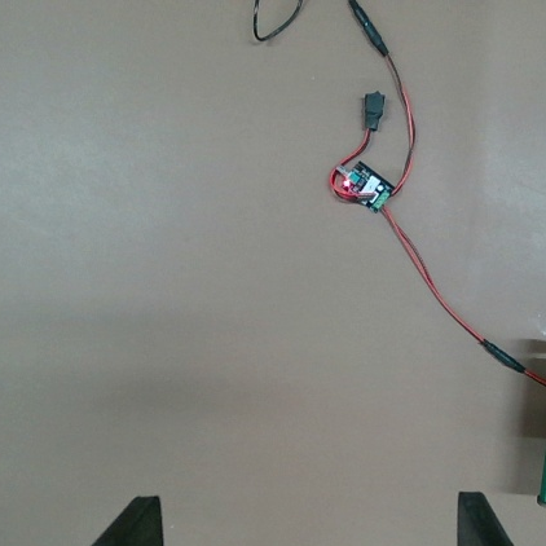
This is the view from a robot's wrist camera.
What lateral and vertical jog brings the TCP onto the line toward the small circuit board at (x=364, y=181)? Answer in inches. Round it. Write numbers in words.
Right: one inch; up: seven inches
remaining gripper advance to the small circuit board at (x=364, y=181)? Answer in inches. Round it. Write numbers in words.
Sixteen inches
